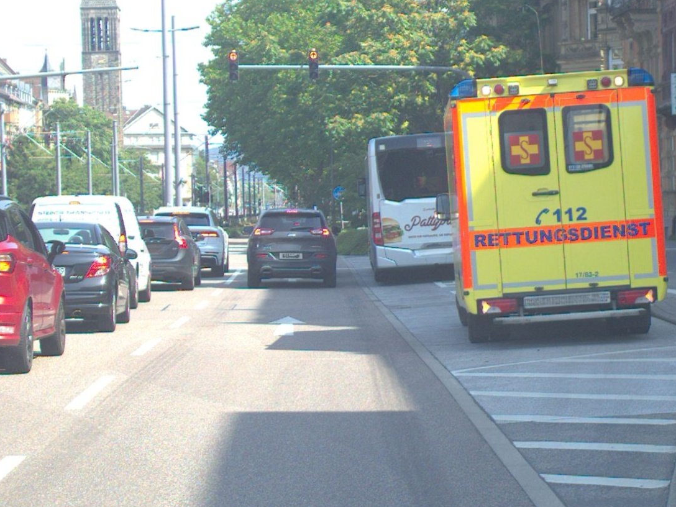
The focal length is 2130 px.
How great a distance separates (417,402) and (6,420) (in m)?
3.24

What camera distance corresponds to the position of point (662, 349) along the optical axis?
20643 mm

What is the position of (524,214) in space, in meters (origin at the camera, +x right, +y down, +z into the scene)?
(1.91, -0.40, 21.80)

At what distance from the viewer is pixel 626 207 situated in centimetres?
2177

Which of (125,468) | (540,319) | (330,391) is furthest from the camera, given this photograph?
(540,319)

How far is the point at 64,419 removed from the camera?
1531cm

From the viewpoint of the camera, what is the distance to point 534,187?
2180 cm

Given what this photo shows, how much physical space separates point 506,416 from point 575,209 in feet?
21.8

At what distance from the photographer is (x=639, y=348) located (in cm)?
2141

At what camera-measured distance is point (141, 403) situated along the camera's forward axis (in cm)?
1628

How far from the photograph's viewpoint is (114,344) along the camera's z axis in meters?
23.9

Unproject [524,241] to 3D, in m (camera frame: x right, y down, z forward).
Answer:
(1.90, -0.12, 21.68)

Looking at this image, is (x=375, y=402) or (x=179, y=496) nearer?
(x=179, y=496)

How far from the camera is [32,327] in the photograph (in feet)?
61.1

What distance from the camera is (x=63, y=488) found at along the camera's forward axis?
11408 millimetres

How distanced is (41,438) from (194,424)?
4.12 feet

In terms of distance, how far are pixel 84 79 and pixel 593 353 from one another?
135 feet

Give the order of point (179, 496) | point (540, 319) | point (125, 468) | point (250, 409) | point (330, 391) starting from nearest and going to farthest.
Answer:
point (179, 496)
point (125, 468)
point (250, 409)
point (330, 391)
point (540, 319)

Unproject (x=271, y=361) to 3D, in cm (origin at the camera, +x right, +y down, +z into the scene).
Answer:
(-65, 105, 2081)

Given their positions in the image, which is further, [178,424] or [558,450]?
[178,424]

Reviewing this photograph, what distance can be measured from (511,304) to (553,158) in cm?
154

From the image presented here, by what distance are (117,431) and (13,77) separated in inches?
1835

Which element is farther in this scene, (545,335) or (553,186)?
(545,335)
